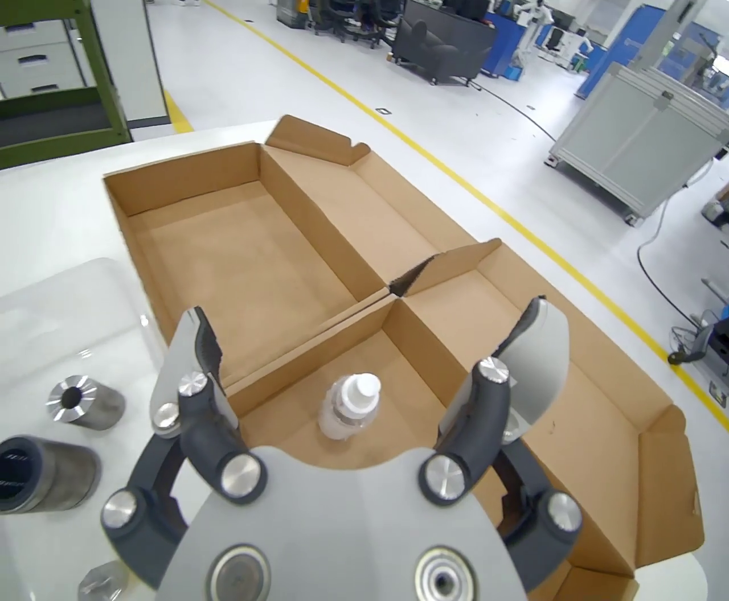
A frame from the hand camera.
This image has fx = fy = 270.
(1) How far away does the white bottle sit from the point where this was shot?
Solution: 181 mm.
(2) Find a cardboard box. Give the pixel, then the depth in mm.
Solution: (x=570, y=431), 263 mm
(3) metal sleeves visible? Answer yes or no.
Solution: Yes.
